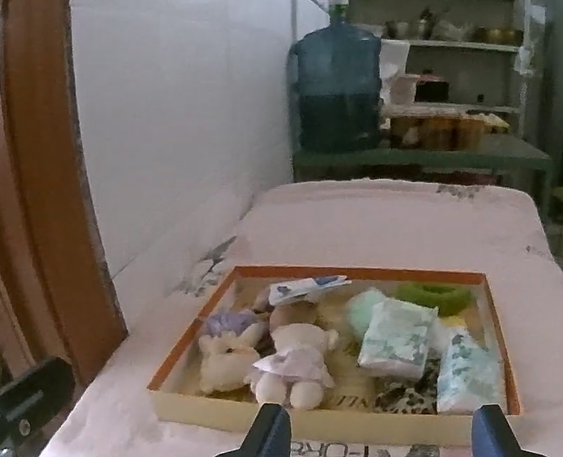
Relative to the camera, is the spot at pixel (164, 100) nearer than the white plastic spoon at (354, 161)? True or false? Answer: Can't see any white plastic spoon.
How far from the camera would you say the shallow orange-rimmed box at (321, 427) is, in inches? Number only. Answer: 11.8
